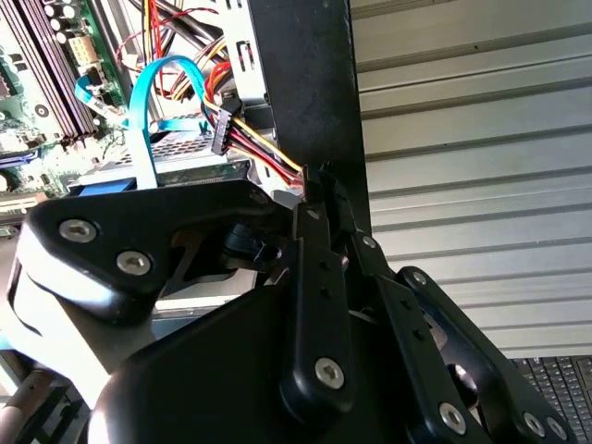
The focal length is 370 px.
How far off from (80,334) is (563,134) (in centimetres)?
37.9

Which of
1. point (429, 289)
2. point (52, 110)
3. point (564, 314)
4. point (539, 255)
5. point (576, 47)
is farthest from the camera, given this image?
point (564, 314)

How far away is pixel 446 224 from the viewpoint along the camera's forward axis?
0.37 m

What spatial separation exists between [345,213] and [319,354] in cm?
7.7

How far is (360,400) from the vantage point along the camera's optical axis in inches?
2.82

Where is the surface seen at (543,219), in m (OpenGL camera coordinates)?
(0.245, 0.000, -0.357)

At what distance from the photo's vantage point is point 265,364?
0.07 meters

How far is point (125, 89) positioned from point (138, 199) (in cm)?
26.7

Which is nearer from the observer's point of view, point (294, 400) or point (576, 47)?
point (294, 400)

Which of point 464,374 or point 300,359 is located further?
point 464,374

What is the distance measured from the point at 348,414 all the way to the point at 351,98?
0.370 ft

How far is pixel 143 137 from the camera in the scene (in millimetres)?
146

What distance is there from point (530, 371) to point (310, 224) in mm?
613

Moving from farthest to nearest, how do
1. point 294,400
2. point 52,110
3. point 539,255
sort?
1. point 539,255
2. point 52,110
3. point 294,400

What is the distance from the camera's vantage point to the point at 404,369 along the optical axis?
7.6 cm

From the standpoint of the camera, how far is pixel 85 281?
0.07m

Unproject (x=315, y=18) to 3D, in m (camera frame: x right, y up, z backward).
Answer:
(0.007, 0.071, -0.128)

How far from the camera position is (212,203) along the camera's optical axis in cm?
10.1

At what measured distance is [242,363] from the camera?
6.7 cm

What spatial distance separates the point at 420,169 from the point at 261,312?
0.30 meters

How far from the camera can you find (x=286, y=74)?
0.456ft

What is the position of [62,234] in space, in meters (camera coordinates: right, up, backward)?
(-0.045, -0.003, -0.070)

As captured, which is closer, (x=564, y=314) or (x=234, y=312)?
(x=234, y=312)
